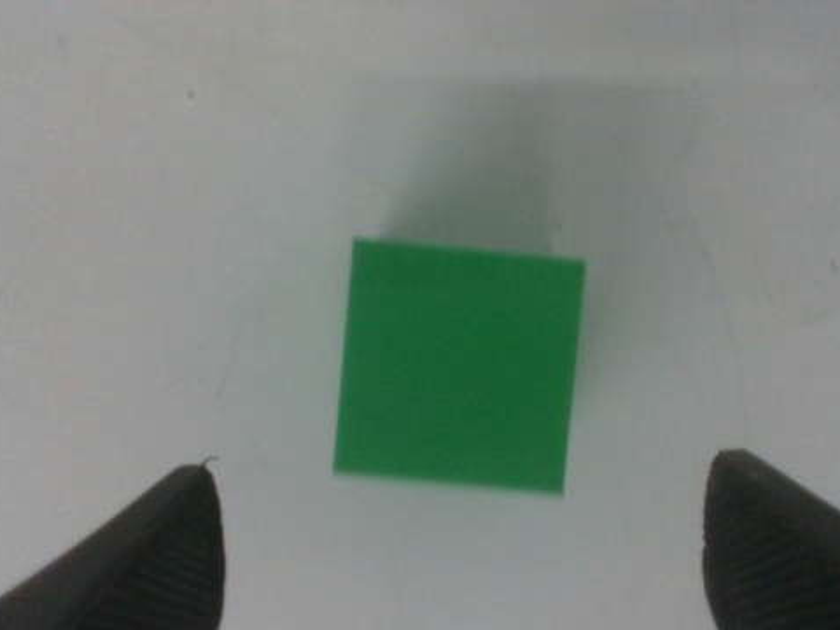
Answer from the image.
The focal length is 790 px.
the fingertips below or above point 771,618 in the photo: above
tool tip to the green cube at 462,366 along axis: 2in
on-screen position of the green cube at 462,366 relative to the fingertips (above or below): above
